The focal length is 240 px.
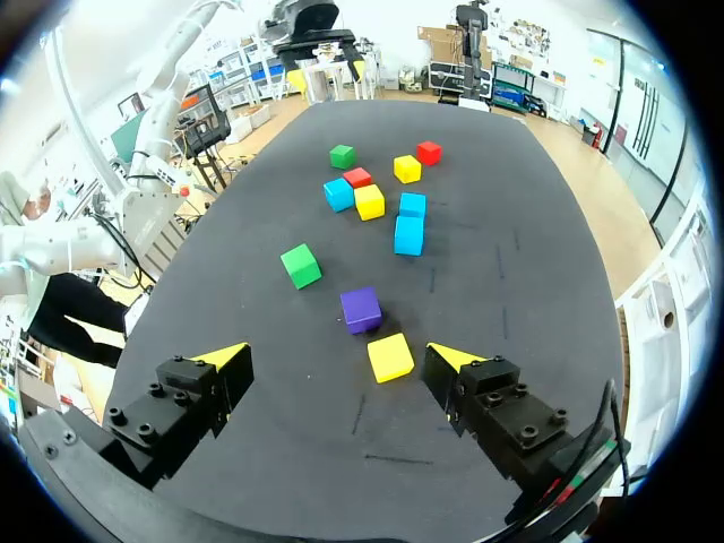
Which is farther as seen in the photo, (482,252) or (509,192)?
(509,192)

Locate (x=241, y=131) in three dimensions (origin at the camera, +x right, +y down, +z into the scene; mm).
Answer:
(-1362, -1709, 2535)

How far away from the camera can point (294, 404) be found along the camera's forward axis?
0.183 m

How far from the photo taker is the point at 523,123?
47.7 centimetres

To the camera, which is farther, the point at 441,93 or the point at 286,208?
the point at 441,93

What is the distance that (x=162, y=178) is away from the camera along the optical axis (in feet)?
1.496

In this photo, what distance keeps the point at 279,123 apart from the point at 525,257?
320.9 cm

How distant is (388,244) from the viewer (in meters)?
0.274

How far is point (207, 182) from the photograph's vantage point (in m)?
1.503

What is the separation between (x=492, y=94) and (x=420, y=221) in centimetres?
399.9

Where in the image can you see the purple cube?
[362, 308]

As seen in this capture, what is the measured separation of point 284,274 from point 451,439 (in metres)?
0.242

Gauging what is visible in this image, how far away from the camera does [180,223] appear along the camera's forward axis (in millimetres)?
1100

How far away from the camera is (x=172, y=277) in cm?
29.3

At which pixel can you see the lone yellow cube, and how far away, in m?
(390, 358), 0.170 m

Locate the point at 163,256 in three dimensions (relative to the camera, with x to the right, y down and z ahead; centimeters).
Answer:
(-51.2, -2.1, 52.4)

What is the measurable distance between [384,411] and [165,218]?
658 mm

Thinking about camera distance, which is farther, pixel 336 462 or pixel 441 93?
pixel 441 93

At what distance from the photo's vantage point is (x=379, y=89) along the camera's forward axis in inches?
121.96
